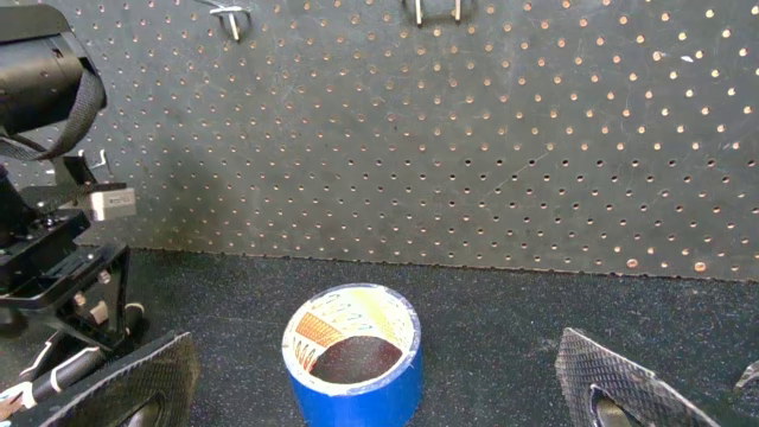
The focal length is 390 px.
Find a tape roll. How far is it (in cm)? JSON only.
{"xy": [351, 339], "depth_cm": 30.8}
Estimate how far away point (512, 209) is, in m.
0.34
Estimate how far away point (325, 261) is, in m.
0.40
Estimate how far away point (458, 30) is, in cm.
29.2
